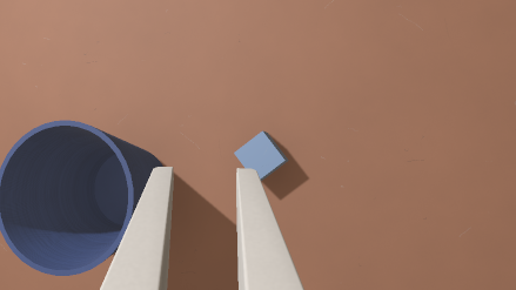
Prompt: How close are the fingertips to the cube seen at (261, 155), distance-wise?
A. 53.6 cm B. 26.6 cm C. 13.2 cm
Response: B.

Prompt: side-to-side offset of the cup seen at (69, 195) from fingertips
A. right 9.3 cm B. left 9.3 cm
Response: B.

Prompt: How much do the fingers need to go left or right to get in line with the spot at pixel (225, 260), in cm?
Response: Right 1.4 cm.

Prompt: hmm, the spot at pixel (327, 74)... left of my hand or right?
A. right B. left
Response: A.

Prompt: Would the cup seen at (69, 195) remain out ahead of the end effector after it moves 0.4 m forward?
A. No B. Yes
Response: A.

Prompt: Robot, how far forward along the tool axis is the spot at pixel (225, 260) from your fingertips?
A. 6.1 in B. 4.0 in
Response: A.

